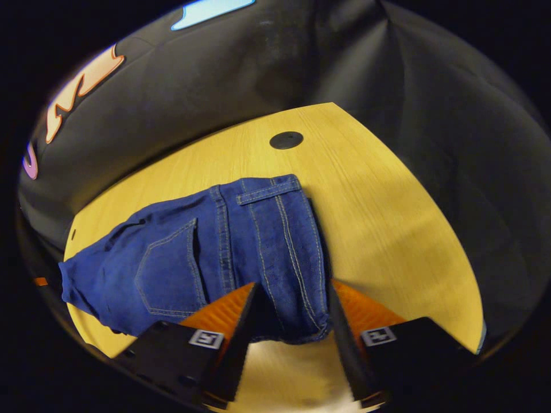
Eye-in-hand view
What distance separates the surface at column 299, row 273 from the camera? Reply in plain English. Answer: From where the picture was taken, the surface at column 299, row 273 is about 13.9 cm away.
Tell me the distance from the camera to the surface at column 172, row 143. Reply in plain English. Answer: From the look of it, the surface at column 172, row 143 is 35.1 cm from the camera.
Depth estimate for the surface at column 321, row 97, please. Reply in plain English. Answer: From the viewpoint of this photo, the surface at column 321, row 97 is 32.2 cm away.
